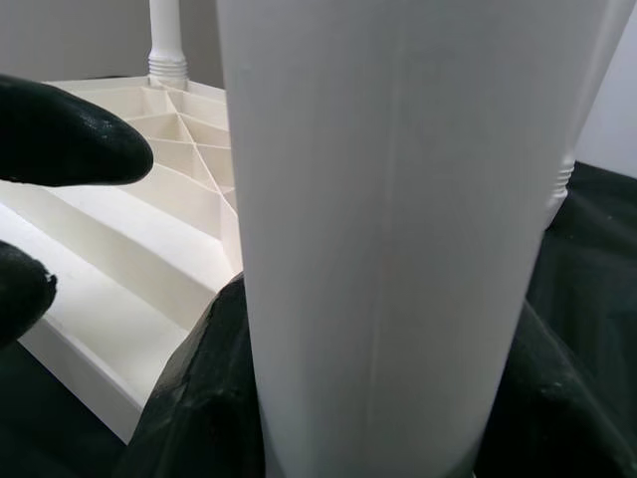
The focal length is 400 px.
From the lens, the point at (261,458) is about 0.06m away.
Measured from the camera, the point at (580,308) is 0.26m away.
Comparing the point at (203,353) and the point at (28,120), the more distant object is the point at (28,120).
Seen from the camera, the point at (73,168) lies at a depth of 0.12m.
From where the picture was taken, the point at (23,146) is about 0.11m away.
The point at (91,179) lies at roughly 0.12m from the camera.
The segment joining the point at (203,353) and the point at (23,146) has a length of 0.09m.
